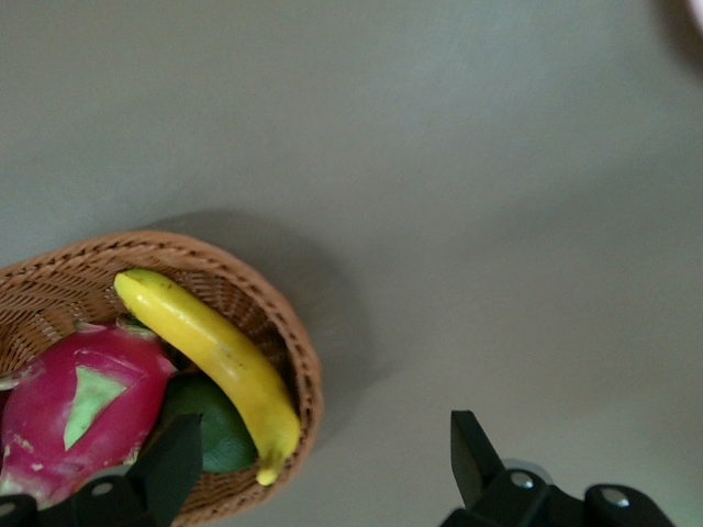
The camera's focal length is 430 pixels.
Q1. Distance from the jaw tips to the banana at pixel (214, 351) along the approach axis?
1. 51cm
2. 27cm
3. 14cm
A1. 3

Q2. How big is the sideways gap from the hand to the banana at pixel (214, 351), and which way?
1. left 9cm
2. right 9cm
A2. 1

